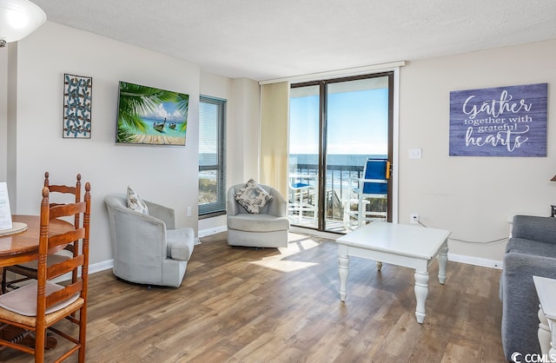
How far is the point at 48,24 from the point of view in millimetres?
3094

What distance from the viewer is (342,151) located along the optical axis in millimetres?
4918

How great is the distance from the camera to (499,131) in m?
3.71

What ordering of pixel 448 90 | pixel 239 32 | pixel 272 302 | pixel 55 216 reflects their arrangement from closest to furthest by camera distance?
1. pixel 55 216
2. pixel 272 302
3. pixel 239 32
4. pixel 448 90

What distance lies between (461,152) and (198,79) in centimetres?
340

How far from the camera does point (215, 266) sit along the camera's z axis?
3721 millimetres

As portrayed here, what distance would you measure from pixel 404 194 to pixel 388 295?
1726mm

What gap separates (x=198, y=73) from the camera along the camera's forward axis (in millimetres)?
4602

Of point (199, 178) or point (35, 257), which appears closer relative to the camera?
point (35, 257)

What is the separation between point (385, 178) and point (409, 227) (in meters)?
1.27

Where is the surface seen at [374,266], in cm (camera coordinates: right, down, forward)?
(106, 93, 376)

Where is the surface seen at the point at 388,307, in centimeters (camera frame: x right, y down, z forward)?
(89, 101, 275)

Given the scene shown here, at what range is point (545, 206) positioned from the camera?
3541 millimetres

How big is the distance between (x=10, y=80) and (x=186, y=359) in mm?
2820

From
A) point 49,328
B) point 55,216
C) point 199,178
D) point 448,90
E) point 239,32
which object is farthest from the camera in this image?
point 199,178

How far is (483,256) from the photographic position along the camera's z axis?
3871mm

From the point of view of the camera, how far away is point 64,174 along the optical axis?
325 centimetres

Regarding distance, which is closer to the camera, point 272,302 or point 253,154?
point 272,302

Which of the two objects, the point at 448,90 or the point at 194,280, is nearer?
the point at 194,280

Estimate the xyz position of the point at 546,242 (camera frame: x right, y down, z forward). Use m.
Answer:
(2.29, 0.52, 2.93)

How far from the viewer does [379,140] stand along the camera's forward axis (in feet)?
15.1

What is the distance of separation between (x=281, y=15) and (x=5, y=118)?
2.58 m

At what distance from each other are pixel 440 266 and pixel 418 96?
2.09 metres
